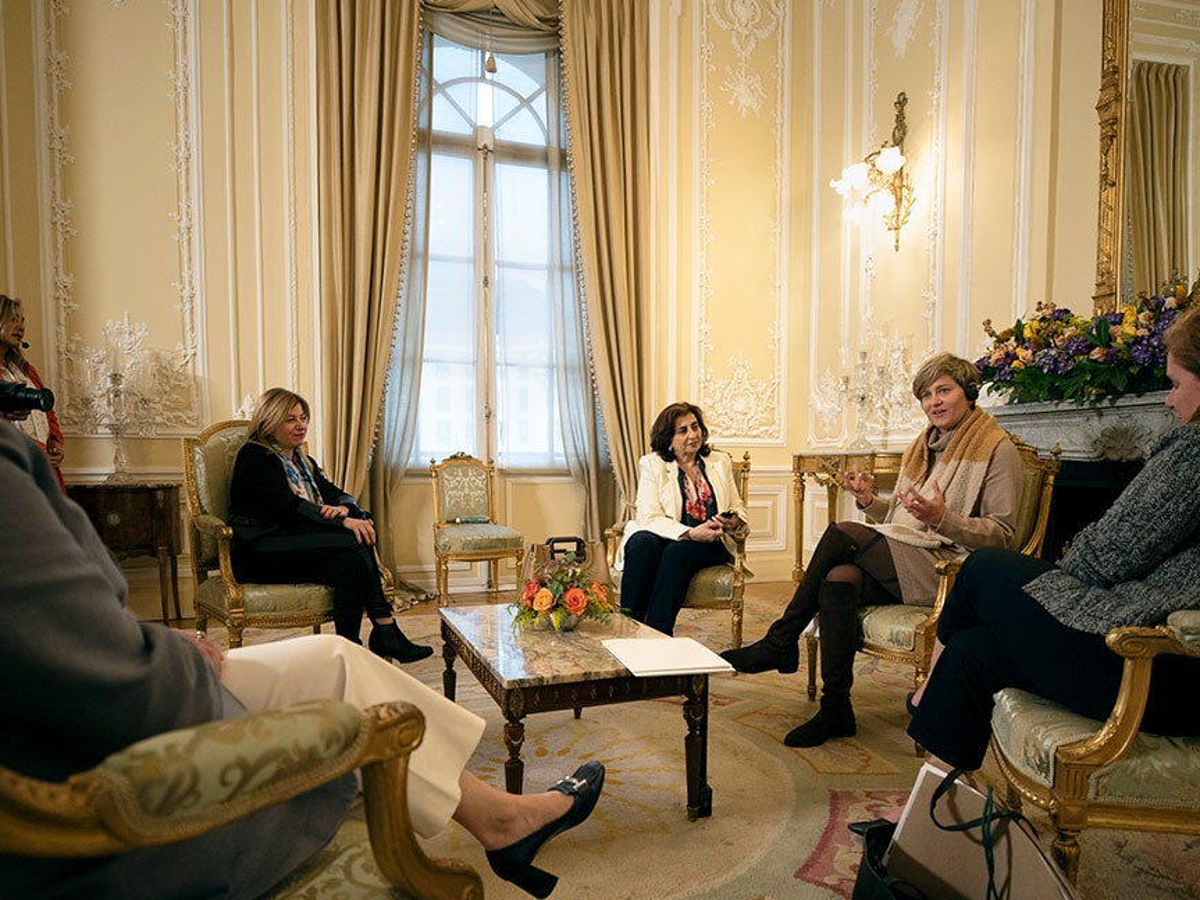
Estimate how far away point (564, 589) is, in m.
2.309
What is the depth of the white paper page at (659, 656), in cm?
197.9
